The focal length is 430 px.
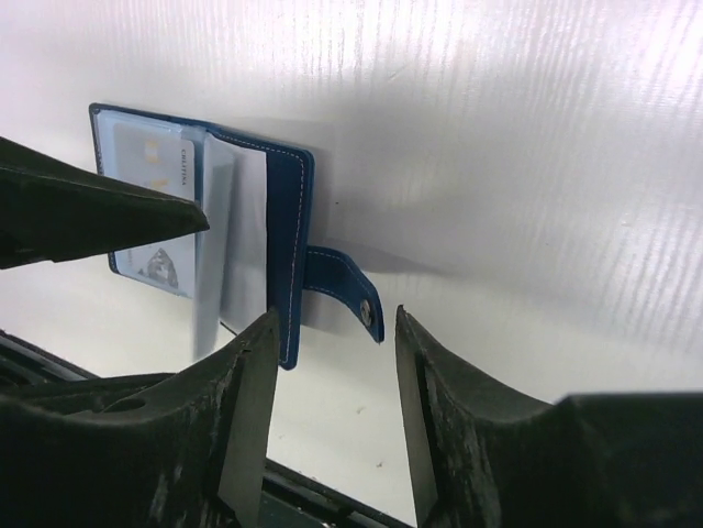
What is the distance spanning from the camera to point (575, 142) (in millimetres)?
150

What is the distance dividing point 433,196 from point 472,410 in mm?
123

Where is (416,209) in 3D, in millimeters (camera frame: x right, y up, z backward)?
(26, 24, -182)

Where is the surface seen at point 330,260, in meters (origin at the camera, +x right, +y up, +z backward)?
(-0.011, 0.003, -0.191)

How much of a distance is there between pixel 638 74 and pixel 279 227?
5.66 inches

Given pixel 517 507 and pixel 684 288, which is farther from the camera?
pixel 684 288

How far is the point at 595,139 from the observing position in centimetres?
14.7

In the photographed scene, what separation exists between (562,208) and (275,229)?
0.389ft

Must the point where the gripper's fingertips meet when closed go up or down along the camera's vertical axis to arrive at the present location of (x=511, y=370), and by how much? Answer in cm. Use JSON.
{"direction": "down", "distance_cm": 2.6}

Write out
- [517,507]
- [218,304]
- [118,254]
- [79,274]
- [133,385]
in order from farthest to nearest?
1. [79,274]
2. [118,254]
3. [218,304]
4. [133,385]
5. [517,507]

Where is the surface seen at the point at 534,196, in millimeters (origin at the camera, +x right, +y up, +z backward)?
(68, 26, -161)

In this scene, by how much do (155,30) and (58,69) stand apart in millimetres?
82

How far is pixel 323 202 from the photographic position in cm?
20.0

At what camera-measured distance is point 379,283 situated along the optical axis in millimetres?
202

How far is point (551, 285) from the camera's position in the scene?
169 mm

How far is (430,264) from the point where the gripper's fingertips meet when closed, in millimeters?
59

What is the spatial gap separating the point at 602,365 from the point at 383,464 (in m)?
0.13

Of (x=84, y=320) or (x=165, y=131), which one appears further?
(x=84, y=320)

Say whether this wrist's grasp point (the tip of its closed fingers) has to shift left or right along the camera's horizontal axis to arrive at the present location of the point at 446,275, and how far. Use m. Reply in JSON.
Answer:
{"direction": "right", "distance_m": 0.046}

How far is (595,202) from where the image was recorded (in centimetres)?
15.3

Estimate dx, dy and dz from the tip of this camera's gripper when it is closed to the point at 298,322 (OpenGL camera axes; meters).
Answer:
(-0.021, -0.007, -0.056)

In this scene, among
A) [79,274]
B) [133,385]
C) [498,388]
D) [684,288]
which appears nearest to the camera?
[498,388]

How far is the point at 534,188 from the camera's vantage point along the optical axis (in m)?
0.16

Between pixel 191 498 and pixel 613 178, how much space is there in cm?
15.7

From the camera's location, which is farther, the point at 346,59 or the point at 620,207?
the point at 346,59

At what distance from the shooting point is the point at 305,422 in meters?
0.26

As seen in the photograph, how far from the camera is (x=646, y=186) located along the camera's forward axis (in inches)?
5.72
